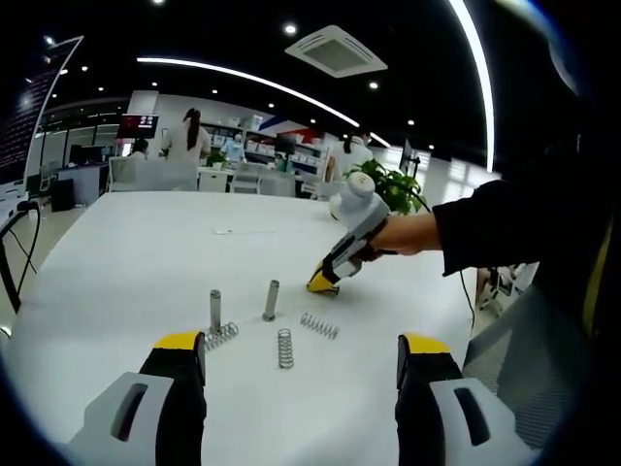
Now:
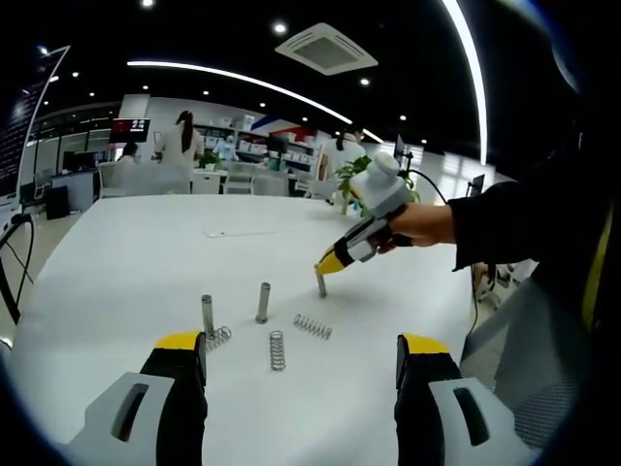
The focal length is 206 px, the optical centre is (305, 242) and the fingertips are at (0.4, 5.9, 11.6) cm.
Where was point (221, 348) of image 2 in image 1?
[227, 345]
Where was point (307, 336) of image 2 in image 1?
[313, 335]
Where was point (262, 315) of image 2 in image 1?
[269, 312]
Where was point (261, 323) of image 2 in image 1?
[268, 321]
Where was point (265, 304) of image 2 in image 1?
[273, 302]
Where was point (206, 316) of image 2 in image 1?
[213, 311]
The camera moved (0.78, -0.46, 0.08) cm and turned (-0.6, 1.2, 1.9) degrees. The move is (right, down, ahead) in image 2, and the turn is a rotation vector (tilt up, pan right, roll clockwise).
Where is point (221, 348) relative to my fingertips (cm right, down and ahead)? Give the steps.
Same point in image 1: (227, 345)
Lens distortion: too large to triangulate
Depth: about 19.6 cm
Right of the camera: about -9.5 cm
Down from the camera: about 12.0 cm
From the fingertips = (right, down, depth) - fingertips = (-9.5, 12.0, 19.6) - (0.4, 5.9, 11.6) = (-9.9, 6.1, 8.0) cm
If I closed now, would that point be between the fingertips? no
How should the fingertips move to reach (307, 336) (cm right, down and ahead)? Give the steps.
Same point in image 1: (313, 335)
Lens distortion: small
Without the rotation = (313, 335) rotated by (0.6, -1.2, -1.9) degrees = (312, 332)
Parallax in x = 312 - 307 = 5 px, too small to triangulate
Depth: about 24.8 cm
Right of the camera: about 0.2 cm
Down from the camera: about 12.3 cm
From the fingertips = (right, down, depth) - fingertips = (0.2, 12.3, 24.8) - (0.4, 5.9, 11.6) = (-0.2, 6.4, 13.2) cm
If I closed now, would that point be between the fingertips? no
